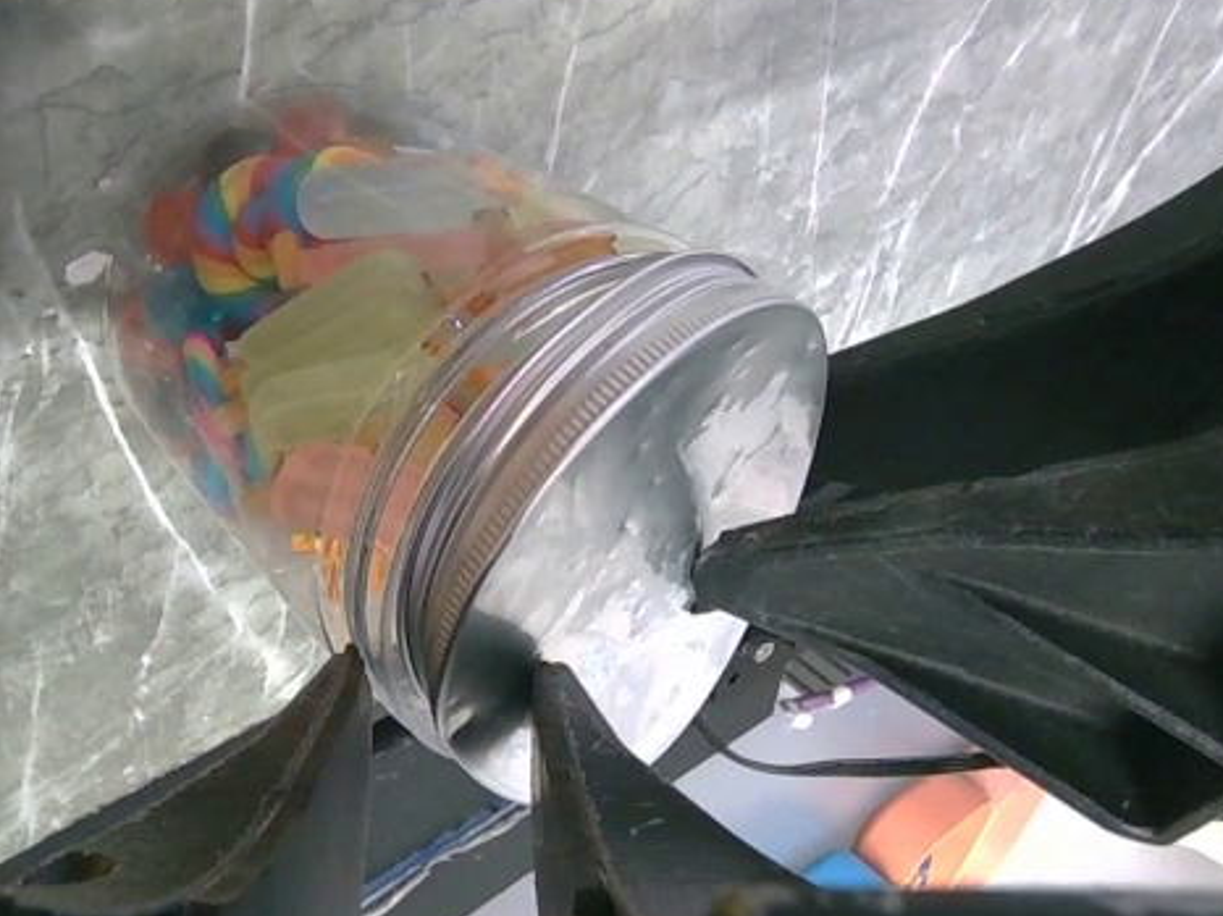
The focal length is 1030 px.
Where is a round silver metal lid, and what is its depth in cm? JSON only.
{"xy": [667, 437], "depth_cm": 13.4}
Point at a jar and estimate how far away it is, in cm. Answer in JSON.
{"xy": [468, 402], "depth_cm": 12.9}
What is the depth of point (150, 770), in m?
0.261
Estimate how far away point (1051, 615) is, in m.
0.144
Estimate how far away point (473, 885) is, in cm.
38.5
